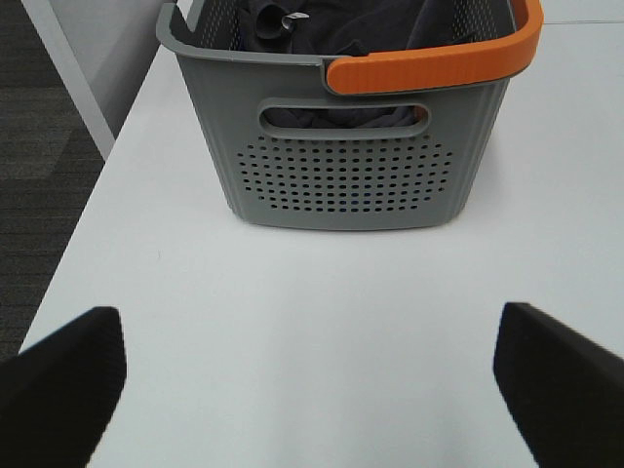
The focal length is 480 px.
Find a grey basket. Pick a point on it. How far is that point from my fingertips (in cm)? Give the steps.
Where the fingertips would meet: at (309, 339), depth ≈ 12.1 cm
Grey basket: at (395, 177), depth ≈ 38.8 cm
Ahead = object depth - fingertip depth = 38.8 - 12.1 = 26.7 cm
Right of the fingertips ≈ 6.9 cm
Down from the fingertips ≈ -6.0 cm
Straight-line distance = sqrt(ahead^2 + right^2 + down^2) = sqrt(26.7^2 + 6.9^2 + (-6.0)^2) = 28.2 cm
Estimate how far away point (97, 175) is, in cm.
132.3
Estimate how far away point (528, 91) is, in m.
0.570
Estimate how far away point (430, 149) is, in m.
0.363
